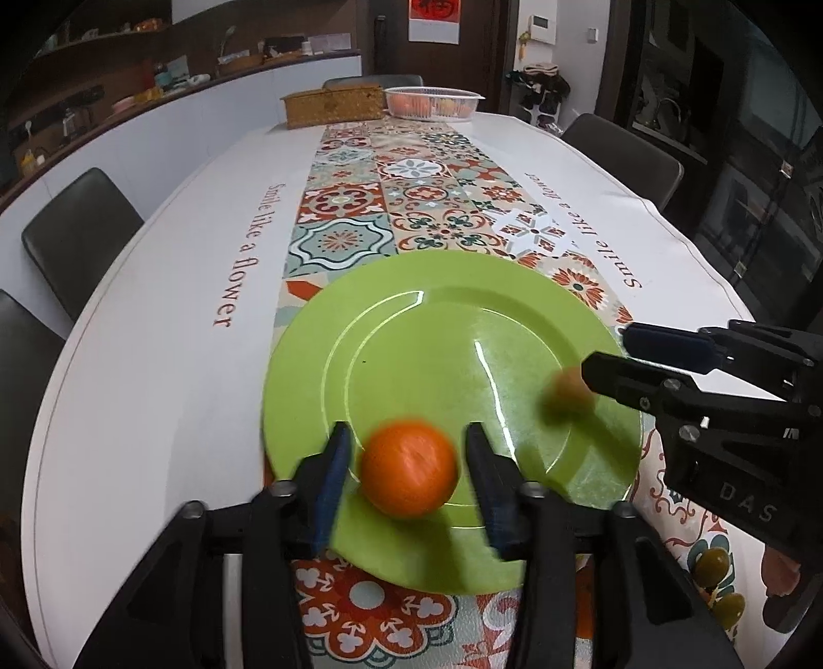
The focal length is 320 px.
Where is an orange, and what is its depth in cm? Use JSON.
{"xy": [408, 469], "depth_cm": 8.7}
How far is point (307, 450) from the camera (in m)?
0.141
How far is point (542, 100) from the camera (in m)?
1.315
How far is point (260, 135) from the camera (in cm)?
63.3
